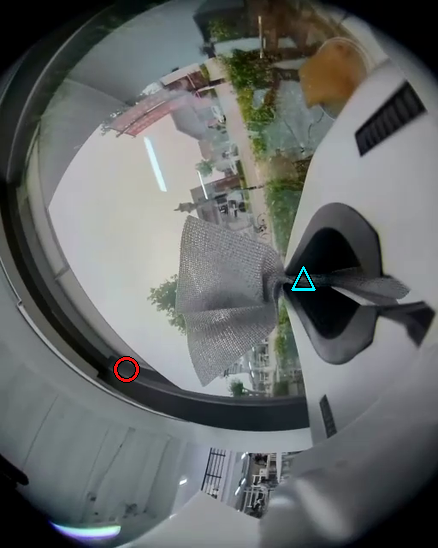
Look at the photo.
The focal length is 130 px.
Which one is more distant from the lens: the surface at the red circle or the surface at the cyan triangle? surface at the red circle
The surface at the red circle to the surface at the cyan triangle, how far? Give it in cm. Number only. 123.7
